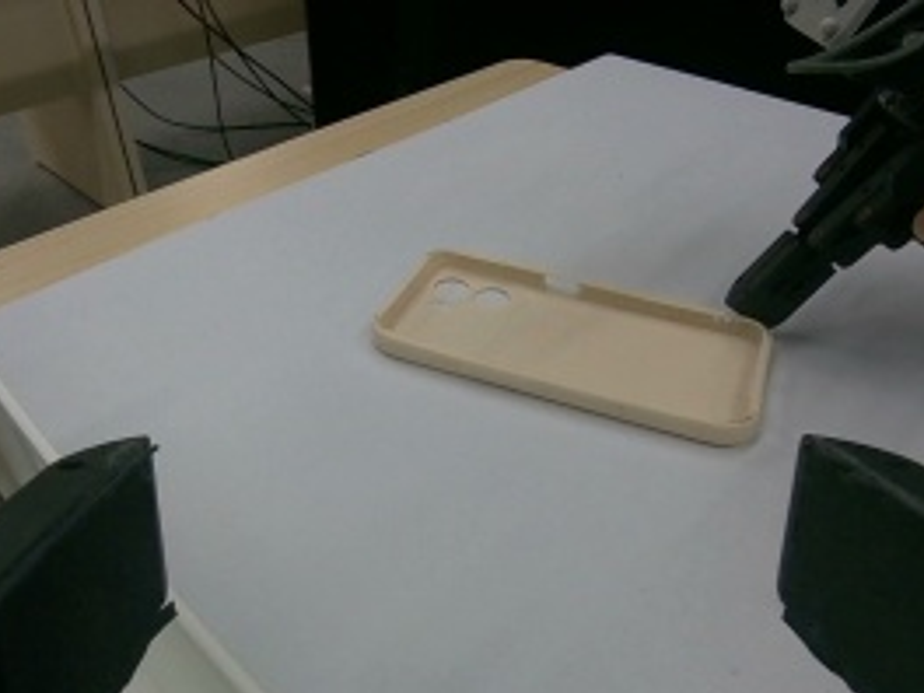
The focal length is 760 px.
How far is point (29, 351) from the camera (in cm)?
35.1
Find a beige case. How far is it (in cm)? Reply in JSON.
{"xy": [645, 358], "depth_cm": 34.1}
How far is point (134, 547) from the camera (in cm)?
8.8
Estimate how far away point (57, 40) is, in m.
1.461
